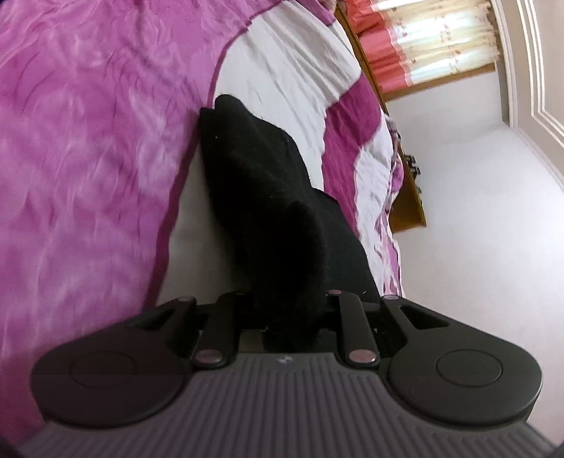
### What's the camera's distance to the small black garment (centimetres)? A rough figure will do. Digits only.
14

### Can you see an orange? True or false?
false

